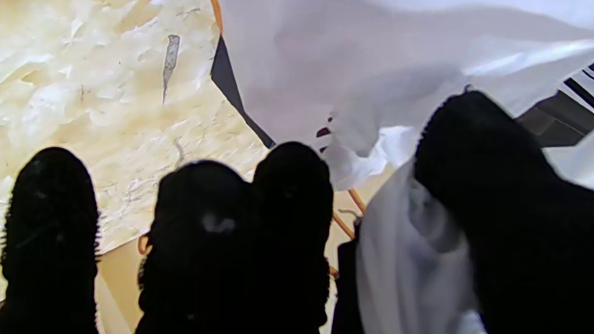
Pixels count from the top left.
Q: distance between the point at x=542, y=229 and the point at x=98, y=135? I need it in millimeters.
287 mm
How far is the point at x=40, y=41 from me, looking through this camera? I need it in millimeters.
204 mm
Give me the depth of the point at x=98, y=135. I need it in millimeters.
289 mm
